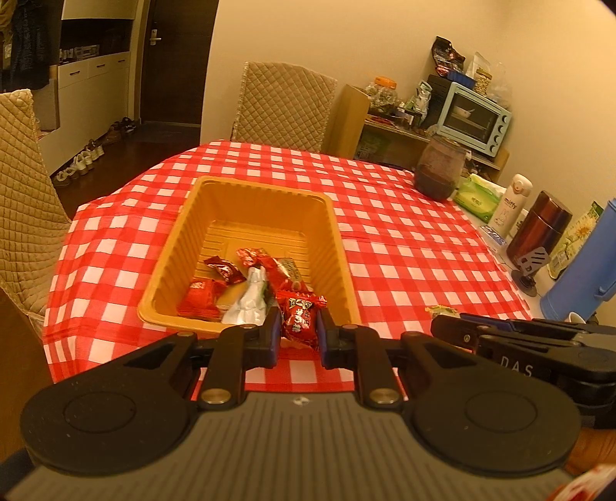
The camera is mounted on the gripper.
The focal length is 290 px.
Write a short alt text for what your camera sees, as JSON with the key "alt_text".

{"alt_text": "A robot gripper holding a shiny red wrapped item by a bin of wrapped items on a checked tablecloth."}

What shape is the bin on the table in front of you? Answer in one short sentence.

The bin is rectangular with rounded corners.

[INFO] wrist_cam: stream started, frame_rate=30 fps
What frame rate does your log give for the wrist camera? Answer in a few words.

30 fps

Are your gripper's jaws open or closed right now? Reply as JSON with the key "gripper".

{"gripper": "closed"}

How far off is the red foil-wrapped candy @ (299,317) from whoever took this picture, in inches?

5.8 in

